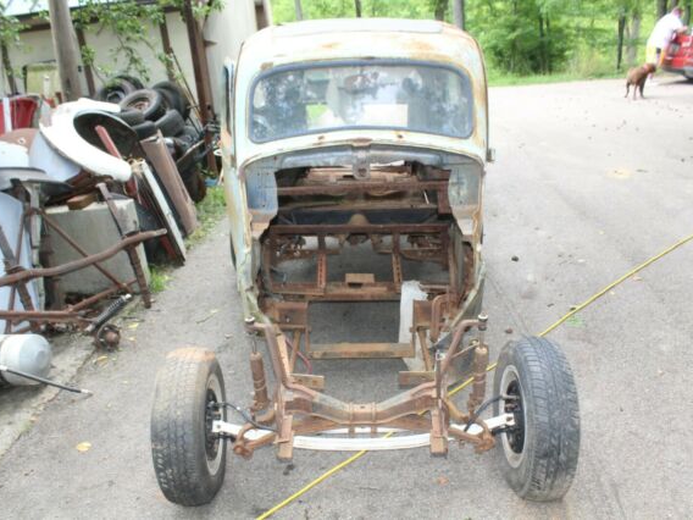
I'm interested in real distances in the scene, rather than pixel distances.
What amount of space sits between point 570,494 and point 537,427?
0.70m

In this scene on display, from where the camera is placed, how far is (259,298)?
178 inches

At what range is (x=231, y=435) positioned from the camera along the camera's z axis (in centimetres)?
313

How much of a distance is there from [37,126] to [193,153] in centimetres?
195

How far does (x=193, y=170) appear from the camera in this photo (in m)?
8.37

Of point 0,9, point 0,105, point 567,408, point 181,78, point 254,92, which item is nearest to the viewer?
point 567,408

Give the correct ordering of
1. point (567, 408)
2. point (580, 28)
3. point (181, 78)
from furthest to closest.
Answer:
point (580, 28)
point (181, 78)
point (567, 408)

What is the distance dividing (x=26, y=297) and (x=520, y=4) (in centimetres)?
3152

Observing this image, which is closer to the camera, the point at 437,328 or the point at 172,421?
the point at 172,421

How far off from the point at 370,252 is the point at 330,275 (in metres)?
0.68

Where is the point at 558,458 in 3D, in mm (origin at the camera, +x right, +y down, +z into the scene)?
(1006, 943, 2881)

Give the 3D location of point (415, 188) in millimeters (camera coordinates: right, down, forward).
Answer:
(525, -545, 4600)

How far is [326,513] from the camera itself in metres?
3.23

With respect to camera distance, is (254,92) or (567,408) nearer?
(567,408)

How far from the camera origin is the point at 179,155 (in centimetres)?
818

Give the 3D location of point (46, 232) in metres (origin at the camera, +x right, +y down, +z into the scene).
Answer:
(-2.74, -0.25, 5.43)

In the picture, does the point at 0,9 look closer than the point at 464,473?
No

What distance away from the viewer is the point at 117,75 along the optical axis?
12.2m

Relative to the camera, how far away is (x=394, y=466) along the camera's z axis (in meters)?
3.55

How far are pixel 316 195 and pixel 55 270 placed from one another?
232 centimetres

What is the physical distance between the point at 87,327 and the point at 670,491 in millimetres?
4401

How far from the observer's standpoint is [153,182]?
650 centimetres

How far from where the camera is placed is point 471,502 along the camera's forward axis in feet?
10.7
